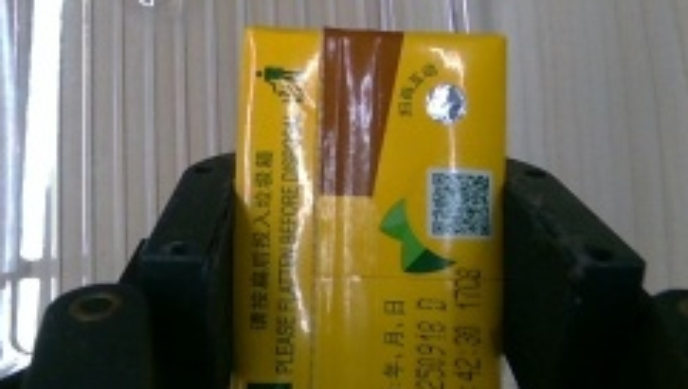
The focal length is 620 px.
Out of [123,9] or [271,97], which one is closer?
[271,97]

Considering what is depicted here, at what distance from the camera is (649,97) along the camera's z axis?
218mm

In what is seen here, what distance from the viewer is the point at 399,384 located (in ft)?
0.246

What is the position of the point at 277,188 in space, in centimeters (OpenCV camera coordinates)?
(-0.8, -0.1, 7.5)

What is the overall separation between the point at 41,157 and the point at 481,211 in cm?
16.3

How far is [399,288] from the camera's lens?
0.076 meters

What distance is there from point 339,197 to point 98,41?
0.156 meters

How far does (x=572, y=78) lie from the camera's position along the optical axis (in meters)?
0.216

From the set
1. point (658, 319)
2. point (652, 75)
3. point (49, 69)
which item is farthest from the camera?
point (652, 75)

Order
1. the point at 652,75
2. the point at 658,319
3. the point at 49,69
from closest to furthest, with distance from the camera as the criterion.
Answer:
the point at 658,319, the point at 49,69, the point at 652,75

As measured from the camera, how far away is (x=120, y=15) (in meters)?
0.199

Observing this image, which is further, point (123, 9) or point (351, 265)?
point (123, 9)

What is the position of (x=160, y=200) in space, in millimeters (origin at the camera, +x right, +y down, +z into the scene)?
(-59, 2, 197)

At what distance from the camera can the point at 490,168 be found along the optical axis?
0.262 ft

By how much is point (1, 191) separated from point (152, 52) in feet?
0.217

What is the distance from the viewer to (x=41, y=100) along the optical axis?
0.195 meters

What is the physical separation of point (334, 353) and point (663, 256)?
0.177 m

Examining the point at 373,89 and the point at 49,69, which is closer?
the point at 373,89

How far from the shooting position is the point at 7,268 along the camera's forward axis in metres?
0.190

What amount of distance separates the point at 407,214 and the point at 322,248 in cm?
1.1

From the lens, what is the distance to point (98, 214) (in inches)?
7.65

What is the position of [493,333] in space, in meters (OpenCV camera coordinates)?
(0.018, 0.017, 0.078)
